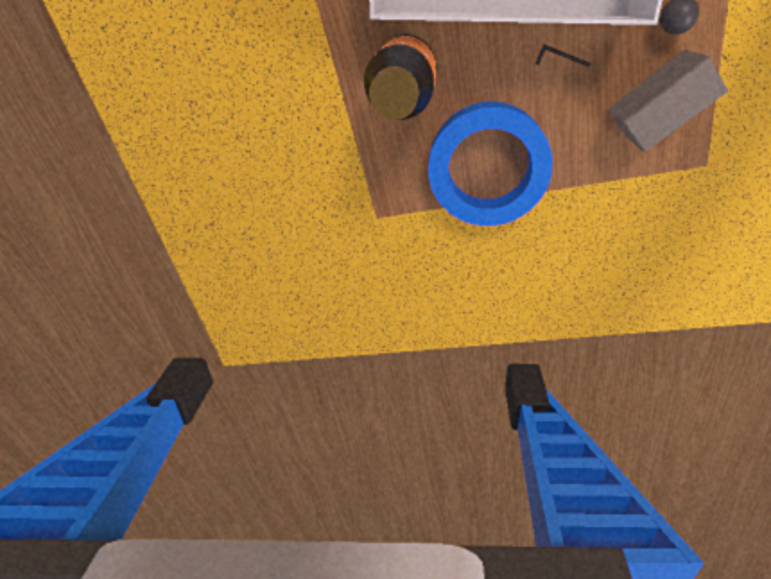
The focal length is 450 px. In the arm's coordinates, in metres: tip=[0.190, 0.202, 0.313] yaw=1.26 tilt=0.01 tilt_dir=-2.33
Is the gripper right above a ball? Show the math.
Ball: pixel (680, 15)
Going straight down, the gripper lands at: (419, 107)
Offset right in the image: about 0.198 m
Offset up in the image: about 0.079 m
Image right, in the arm's axes = (cos(yaw), sin(yaw)) = (cos(1.26), sin(1.26)) = (0.306, 0.952)
Image up, in the arm's axes = (-sin(yaw), cos(yaw)) = (-0.952, 0.306)
Move = offset right * image right + offset up * image up = 0.198 * (0.306, 0.952) + 0.079 * (-0.952, 0.306) = (-0.015, 0.213) m
Goal = tip + move = (0.190, 0.202) + (-0.015, 0.213) = (0.175, 0.415) m
Distance to move = sqrt((-0.015)^2 + 0.213^2) = 0.214 m
Lined up (within 0.02 m)? 0.214 >= 0.02, so no
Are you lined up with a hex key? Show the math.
Hex key: pixel (562, 54)
Going straight down, the gripper lands at: (419, 107)
Offset right in the image: about 0.119 m
Offset up in the image: about 0.048 m
Image right, in the arm's axes = (cos(yaw), sin(yaw)) = (cos(1.26), sin(1.26)) = (0.306, 0.952)
Image up, in the arm's axes = (-sin(yaw), cos(yaw)) = (-0.952, 0.306)
Move = offset right * image right + offset up * image up = 0.119 * (0.306, 0.952) + 0.048 * (-0.952, 0.306) = (-0.009, 0.128) m
Goal = tip + move = (0.190, 0.202) + (-0.009, 0.128) = (0.181, 0.330) m
Distance to move = sqrt((-0.009)^2 + 0.128^2) = 0.128 m
Lined up (within 0.02 m)? 0.128 >= 0.02, so no
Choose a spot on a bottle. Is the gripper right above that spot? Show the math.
Bottle: pixel (397, 83)
Going straight down, the gripper lands at: (419, 107)
Offset right in the image: about -0.007 m
Offset up in the image: about 0.042 m
Image right, in the arm's axes = (cos(yaw), sin(yaw)) = (cos(1.26), sin(1.26)) = (0.306, 0.952)
Image up, in the arm's axes = (-sin(yaw), cos(yaw)) = (-0.952, 0.306)
Move = offset right * image right + offset up * image up = -0.007 * (0.306, 0.952) + 0.042 * (-0.952, 0.306) = (-0.042, 0.006) m
Goal = tip + move = (0.190, 0.202) + (-0.042, 0.006) = (0.148, 0.208) m
Distance to move = sqrt((-0.042)^2 + 0.006^2) = 0.042 m
Lined up (within 0.02 m)? 0.042 >= 0.02, so no
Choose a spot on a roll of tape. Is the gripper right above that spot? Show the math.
Roll of tape: pixel (502, 203)
Going straight down, the gripper lands at: (419, 107)
Offset right in the image: about 0.080 m
Offset up in the image: about -0.082 m
Image right, in the arm's axes = (cos(yaw), sin(yaw)) = (cos(1.26), sin(1.26)) = (0.306, 0.952)
Image up, in the arm's axes = (-sin(yaw), cos(yaw)) = (-0.952, 0.306)
Move = offset right * image right + offset up * image up = 0.080 * (0.306, 0.952) + (-0.082) * (-0.952, 0.306) = (0.103, 0.051) m
Goal = tip + move = (0.190, 0.202) + (0.103, 0.051) = (0.293, 0.253) m
Distance to move = sqrt(0.103^2 + 0.051^2) = 0.115 m
Lined up (within 0.02 m)? 0.115 >= 0.02, so no
